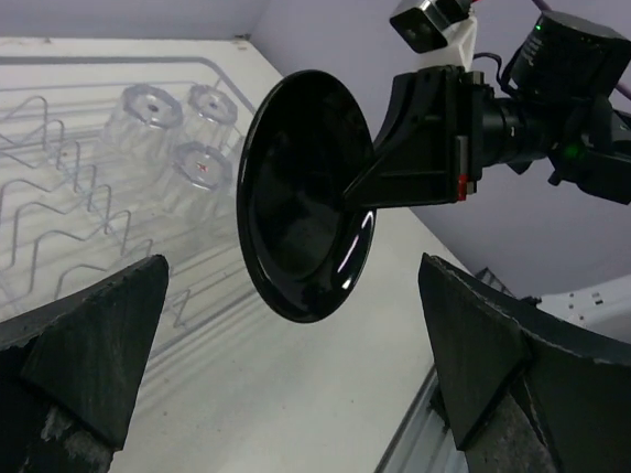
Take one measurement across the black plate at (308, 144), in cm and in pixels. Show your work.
True span ≈ 14.3 cm
Edges: (306, 72), (306, 322)
Span in the image = 322 - 72 = 250 px
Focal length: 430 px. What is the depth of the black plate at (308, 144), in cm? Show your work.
Distance = focal length × true span / span in the image = 430 × 14.3 / 250 = 24.6 cm
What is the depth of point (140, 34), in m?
0.76
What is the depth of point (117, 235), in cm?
46.3
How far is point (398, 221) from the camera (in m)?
0.81
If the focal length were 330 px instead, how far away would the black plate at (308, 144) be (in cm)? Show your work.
Distance = focal length × true span / span in the image = 330 × 14.3 / 250 = 18.9 cm
